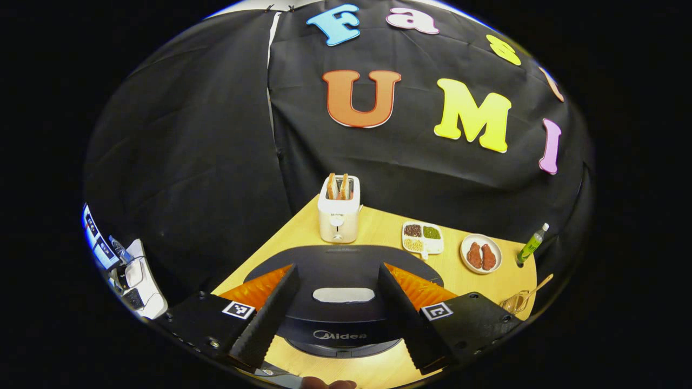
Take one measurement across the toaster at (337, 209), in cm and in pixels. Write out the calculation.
Physical size ≈ 11.2 cm
Opposite edges: (318, 210), (359, 208)
Size in pixels = √((359 - 318)² + (210 - 208)²) = 41 px
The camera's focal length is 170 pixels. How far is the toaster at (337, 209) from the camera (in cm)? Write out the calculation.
Distance = focal length · physical size / size in pixels = 170 · 11.2 / 41 = 46.4 cm
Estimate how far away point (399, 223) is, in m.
0.613
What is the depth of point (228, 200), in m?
0.712
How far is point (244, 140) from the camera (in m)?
0.653
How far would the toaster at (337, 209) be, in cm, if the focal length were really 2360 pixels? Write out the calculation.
Distance = focal length · physical size / size in pixels = 2360 · 11.2 / 41 = 644.7 cm
